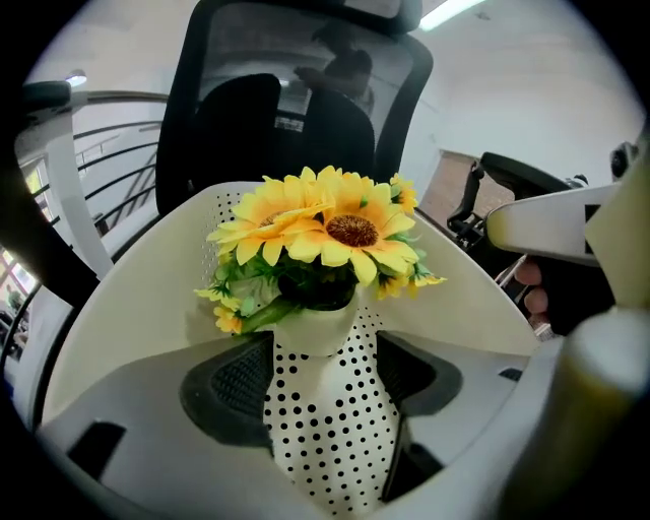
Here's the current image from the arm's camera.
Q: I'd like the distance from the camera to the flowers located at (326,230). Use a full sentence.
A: The flowers located at (326,230) appears at a camera distance of 10 cm.
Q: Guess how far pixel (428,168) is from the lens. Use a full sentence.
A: Seen from the camera, pixel (428,168) lies at a depth of 250 cm.
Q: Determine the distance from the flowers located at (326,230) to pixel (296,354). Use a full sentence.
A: Going straight from the flowers located at (326,230) to pixel (296,354) covers 14 cm.
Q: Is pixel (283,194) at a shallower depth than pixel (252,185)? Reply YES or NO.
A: YES
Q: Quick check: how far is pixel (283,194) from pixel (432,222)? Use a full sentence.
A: The distance separating pixel (283,194) and pixel (432,222) is roughly 327 cm.
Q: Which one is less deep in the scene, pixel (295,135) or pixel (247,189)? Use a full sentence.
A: Between pixel (295,135) and pixel (247,189), the one closer to the camera is pixel (247,189).
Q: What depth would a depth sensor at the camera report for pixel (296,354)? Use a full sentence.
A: Along the camera's viewing axis, pixel (296,354) is 15 cm out.
